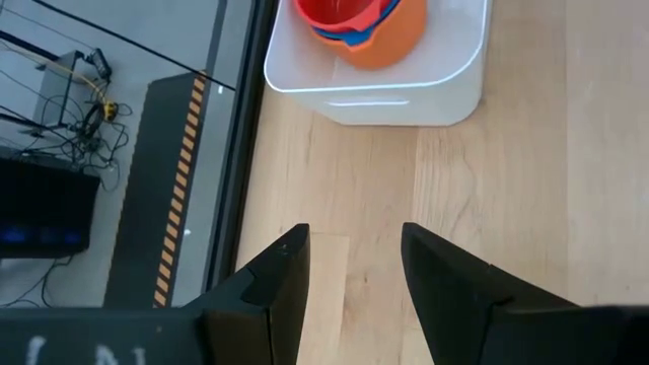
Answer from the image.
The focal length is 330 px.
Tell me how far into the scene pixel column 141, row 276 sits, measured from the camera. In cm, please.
162.8 cm
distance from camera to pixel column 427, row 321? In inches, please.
3.4 in
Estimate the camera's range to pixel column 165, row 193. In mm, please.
1658 mm
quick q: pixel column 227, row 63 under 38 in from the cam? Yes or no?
no
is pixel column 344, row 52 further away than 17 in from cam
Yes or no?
no
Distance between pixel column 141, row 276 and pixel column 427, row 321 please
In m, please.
1.861 m
